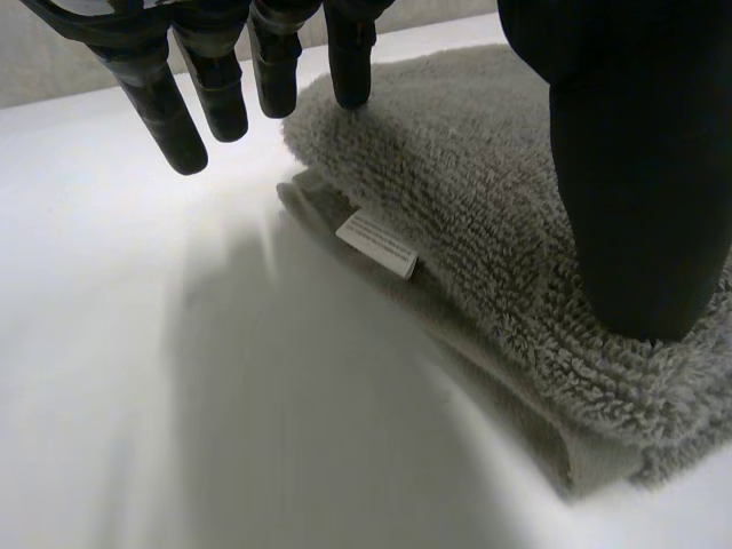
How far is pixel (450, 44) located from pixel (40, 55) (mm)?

505 millimetres

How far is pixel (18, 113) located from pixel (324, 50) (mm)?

378 millimetres

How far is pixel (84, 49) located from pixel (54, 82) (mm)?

57 millimetres

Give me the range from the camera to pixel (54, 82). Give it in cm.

55 centimetres

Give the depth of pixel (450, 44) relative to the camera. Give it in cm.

58 centimetres

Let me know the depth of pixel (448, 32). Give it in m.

0.61 metres

